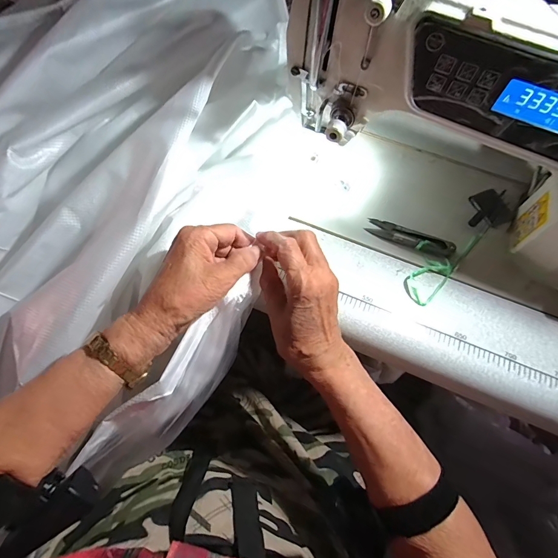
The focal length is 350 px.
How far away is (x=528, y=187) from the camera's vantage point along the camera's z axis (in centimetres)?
42.3

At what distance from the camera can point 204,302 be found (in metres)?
0.27

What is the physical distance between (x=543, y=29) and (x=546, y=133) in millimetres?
69

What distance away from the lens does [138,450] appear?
0.32 meters

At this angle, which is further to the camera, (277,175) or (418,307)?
(277,175)

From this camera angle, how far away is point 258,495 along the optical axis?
1.145 ft

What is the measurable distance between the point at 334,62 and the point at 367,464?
0.33 metres

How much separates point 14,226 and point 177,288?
215mm

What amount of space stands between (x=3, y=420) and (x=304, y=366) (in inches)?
8.58

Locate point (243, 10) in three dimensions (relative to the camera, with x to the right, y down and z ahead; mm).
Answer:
(-43, -325, 420)

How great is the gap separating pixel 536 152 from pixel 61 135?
16.98 inches

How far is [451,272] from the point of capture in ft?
1.24

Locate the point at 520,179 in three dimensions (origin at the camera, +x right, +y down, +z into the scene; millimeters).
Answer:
(298, -123, 430)

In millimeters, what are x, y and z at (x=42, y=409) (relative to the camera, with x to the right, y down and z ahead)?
(-160, 88, 236)

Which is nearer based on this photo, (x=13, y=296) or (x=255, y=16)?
(x=13, y=296)

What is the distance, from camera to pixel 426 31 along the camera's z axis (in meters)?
0.24

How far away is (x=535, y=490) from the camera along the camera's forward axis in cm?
66.8

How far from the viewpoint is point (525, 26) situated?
0.22m

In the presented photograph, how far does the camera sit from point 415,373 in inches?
13.91

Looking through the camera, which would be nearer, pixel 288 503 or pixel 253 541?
pixel 253 541

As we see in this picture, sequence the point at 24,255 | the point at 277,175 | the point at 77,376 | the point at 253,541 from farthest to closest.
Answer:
the point at 277,175 > the point at 24,255 > the point at 253,541 > the point at 77,376

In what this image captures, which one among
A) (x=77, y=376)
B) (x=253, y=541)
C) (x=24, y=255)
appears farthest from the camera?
(x=24, y=255)

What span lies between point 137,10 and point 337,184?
0.30 m
